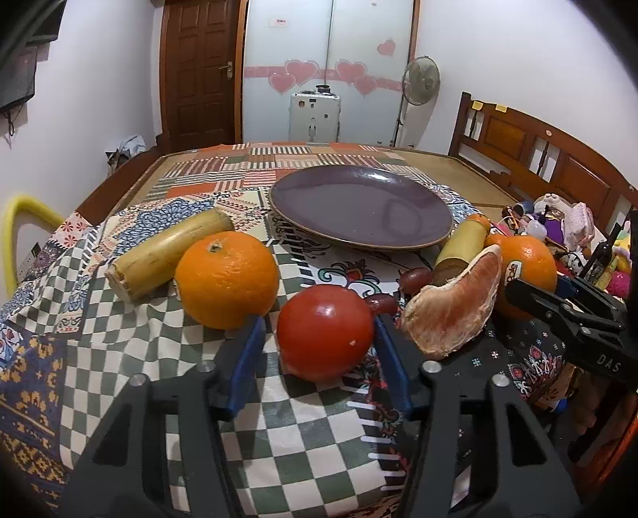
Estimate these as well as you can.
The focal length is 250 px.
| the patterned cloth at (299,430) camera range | 9.6 centimetres |
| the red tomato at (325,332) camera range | 9.7 centimetres |
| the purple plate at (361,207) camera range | 26.1 centimetres |
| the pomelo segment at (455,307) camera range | 12.0 centimetres |
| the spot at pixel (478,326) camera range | 12.7 centimetres |
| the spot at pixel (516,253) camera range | 13.2 centimetres |
